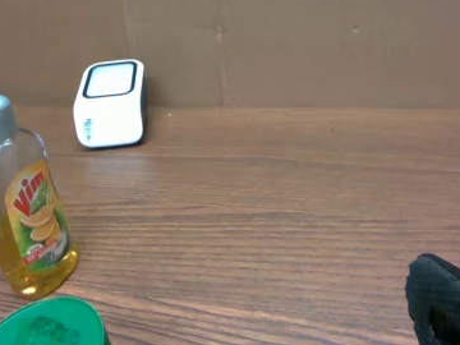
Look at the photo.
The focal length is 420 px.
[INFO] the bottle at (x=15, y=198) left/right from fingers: left by 6 in
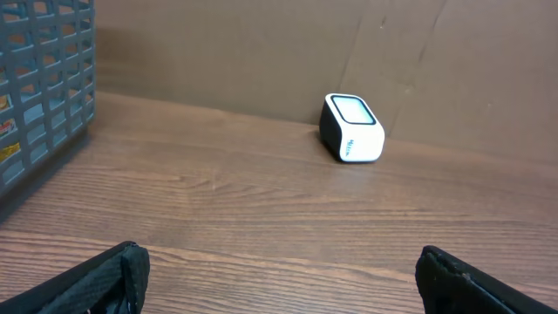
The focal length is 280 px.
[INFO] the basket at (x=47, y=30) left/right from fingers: left by 9 in
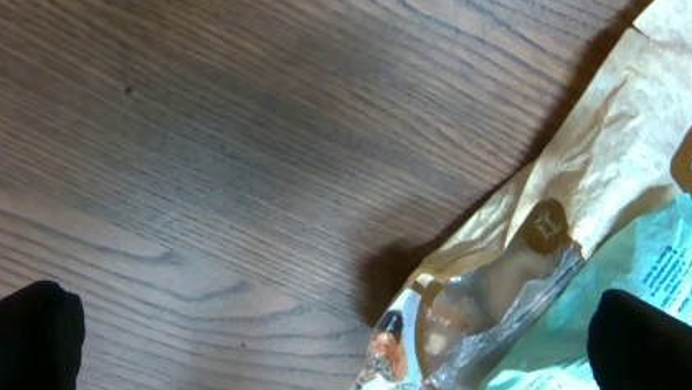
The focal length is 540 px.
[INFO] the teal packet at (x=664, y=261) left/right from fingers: right by 5 in
